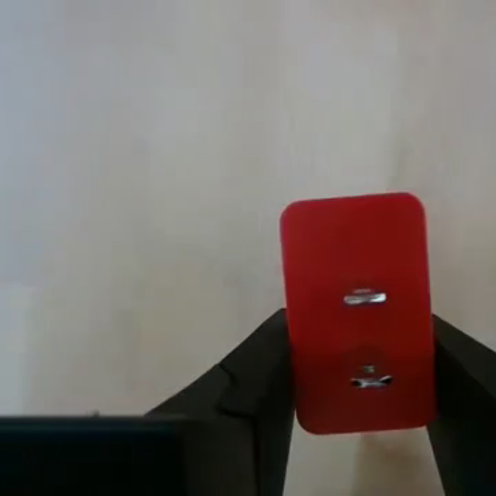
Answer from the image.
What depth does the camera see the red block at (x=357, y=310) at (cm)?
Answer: 8.2
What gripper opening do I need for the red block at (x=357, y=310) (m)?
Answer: 0.027
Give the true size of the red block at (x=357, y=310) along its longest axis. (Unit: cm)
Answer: 4.4
